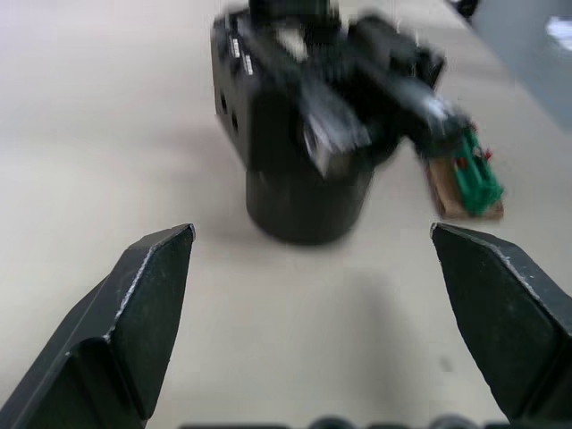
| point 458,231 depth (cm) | 8.8 |
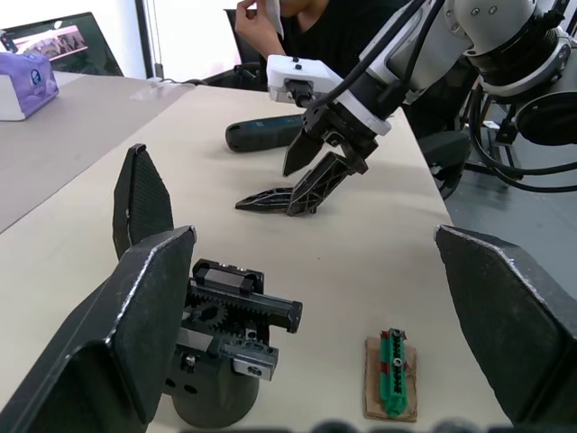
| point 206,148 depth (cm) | 46.6 |
